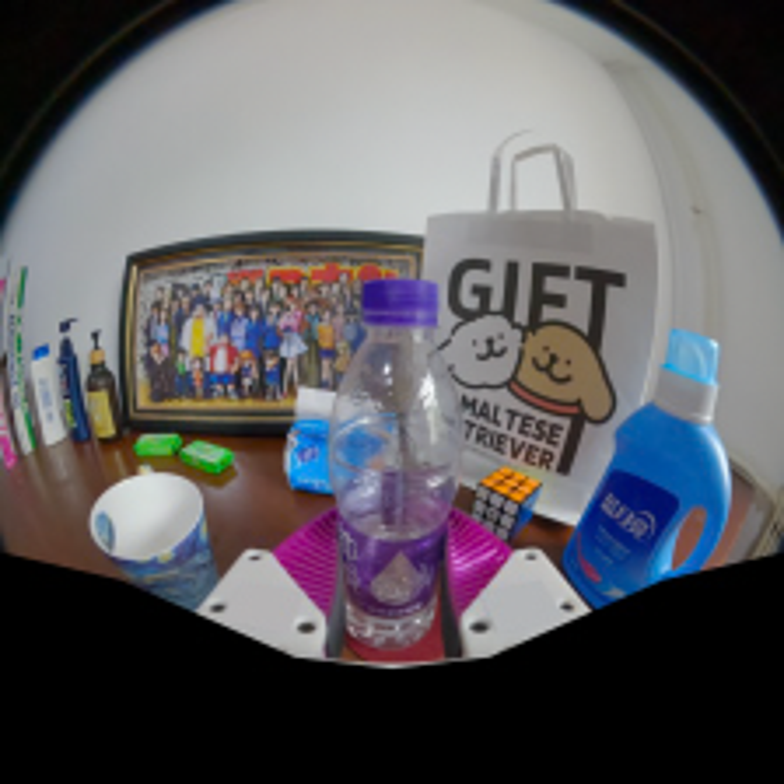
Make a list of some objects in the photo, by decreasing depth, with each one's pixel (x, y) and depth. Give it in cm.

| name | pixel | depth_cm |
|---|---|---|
| framed group photo | [215, 334] | 44.8 |
| green small packet | [148, 442] | 36.1 |
| green small packet | [204, 456] | 35.8 |
| blue white packet | [306, 449] | 34.8 |
| white gift bag | [547, 330] | 28.0 |
| rubik's cube | [505, 502] | 26.6 |

